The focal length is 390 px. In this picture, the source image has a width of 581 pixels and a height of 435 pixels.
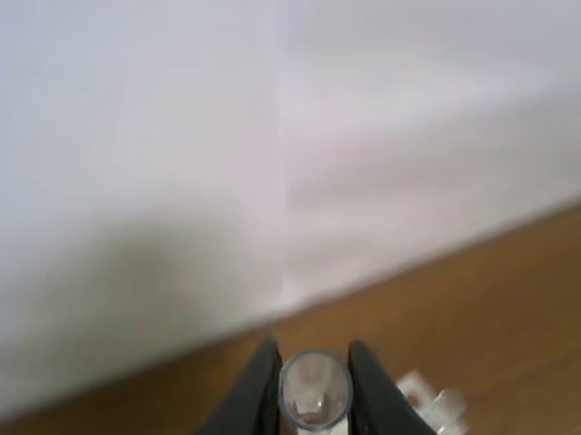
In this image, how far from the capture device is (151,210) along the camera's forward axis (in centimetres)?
29.9

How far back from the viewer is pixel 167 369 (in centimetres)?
42.4

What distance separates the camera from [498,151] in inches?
16.43

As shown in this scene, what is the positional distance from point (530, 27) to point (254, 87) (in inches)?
9.59

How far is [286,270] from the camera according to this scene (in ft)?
1.344

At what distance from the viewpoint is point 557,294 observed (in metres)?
0.472

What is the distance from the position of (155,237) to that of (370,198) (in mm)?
203

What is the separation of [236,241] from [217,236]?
0.020m

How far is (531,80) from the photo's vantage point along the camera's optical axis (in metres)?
0.361

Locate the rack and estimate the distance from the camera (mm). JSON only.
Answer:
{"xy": [436, 405], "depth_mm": 303}

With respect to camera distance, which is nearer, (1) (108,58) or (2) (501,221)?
(1) (108,58)

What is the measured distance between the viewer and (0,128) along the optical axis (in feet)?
0.735

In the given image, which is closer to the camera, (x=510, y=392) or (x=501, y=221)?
(x=510, y=392)

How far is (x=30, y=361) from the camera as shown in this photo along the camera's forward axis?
0.358 meters

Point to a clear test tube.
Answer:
(315, 389)

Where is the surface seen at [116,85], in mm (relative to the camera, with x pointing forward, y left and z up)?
(230, 99, 76)

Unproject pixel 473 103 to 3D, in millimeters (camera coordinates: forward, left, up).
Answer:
(353, -170, 106)

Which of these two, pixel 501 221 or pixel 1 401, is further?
pixel 501 221

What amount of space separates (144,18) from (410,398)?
31.7 cm
